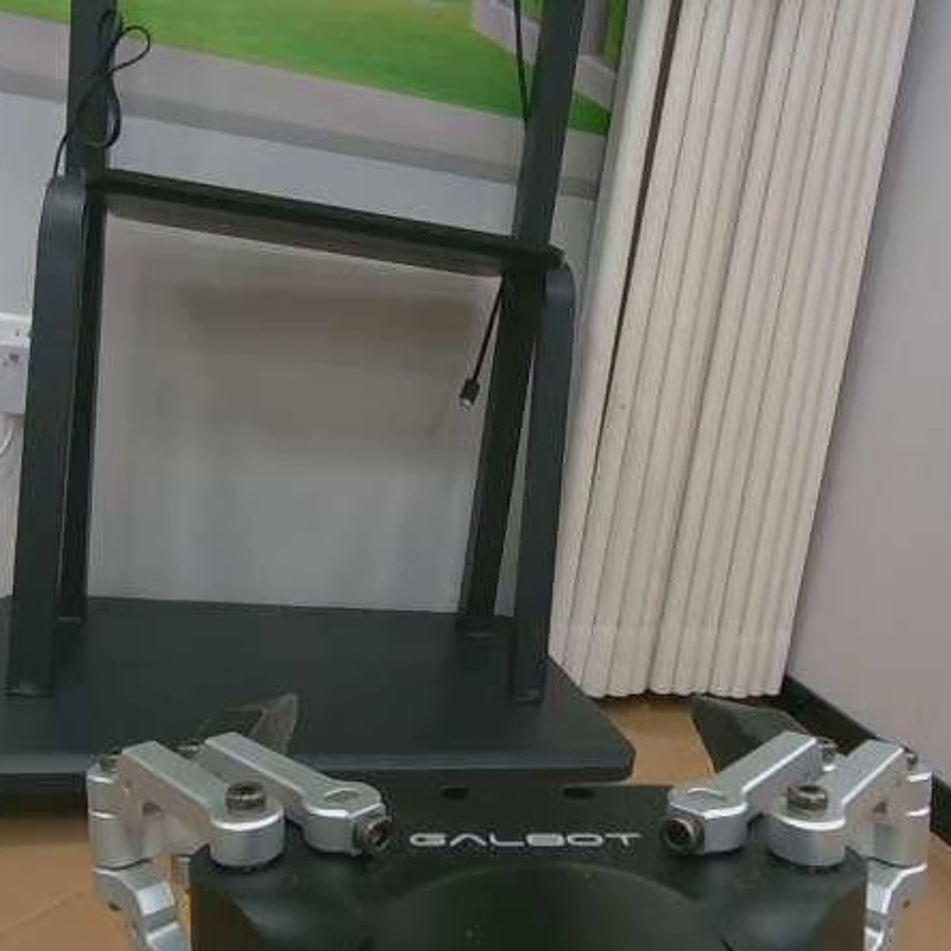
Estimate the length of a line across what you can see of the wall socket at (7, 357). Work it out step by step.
True span ≈ 12.5 cm
Opposite edges: (7, 313), (7, 414)
Span in the image = 414 - 313 = 101 px
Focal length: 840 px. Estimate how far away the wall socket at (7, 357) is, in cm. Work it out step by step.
Depth = focal length × true span / span in the image = 840 × 12.5 / 101 = 104.0 cm
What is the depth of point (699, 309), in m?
1.066
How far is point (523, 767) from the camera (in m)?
0.807
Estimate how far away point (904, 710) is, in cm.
105.0
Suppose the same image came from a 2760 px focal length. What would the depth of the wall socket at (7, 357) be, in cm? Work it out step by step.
Depth = focal length × true span / span in the image = 2760 × 12.5 / 101 = 341.6 cm
